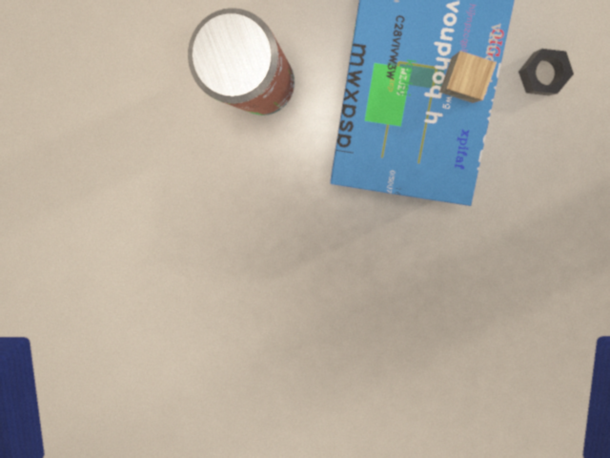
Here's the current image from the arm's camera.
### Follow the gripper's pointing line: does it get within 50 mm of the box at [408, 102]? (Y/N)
N

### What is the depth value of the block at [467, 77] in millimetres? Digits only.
313

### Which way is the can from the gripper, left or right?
left

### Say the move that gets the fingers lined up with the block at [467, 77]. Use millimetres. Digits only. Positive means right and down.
(+97, -76)

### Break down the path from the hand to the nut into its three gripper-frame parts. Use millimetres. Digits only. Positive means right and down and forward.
(+194, -92, +333)

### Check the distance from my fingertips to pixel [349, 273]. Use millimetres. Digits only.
353

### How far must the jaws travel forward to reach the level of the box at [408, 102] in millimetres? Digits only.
266

